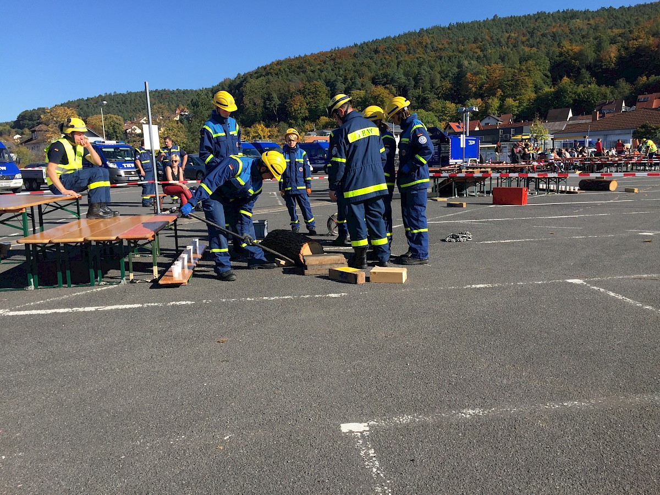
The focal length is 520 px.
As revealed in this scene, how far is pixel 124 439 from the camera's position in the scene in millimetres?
2891

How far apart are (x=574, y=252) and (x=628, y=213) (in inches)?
223

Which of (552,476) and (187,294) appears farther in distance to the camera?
(187,294)

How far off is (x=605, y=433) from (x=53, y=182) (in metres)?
7.81

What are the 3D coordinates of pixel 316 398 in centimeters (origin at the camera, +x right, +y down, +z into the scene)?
(-9, 97, 333)

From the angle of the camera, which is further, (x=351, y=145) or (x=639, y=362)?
(x=351, y=145)

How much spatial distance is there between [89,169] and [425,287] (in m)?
5.71

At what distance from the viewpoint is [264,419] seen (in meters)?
3.09

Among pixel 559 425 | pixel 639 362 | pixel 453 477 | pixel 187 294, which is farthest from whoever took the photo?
pixel 187 294

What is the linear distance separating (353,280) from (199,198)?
2070mm

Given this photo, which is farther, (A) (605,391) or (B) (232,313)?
(B) (232,313)

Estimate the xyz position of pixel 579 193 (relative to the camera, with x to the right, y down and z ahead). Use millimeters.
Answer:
(9068, -1965, 18781)

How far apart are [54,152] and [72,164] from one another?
328mm

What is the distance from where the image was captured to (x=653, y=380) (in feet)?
11.6

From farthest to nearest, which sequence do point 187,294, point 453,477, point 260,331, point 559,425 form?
point 187,294 > point 260,331 > point 559,425 > point 453,477

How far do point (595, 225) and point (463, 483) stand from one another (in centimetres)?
941

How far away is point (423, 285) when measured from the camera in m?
6.11

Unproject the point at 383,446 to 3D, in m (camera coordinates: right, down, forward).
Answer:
(0.29, 1.07, 2.78)

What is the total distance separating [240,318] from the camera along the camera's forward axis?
4988 mm

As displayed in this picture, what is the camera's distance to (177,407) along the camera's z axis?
3246mm

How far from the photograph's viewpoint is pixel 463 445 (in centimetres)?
279

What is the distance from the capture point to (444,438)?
9.36ft

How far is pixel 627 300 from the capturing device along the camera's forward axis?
209 inches
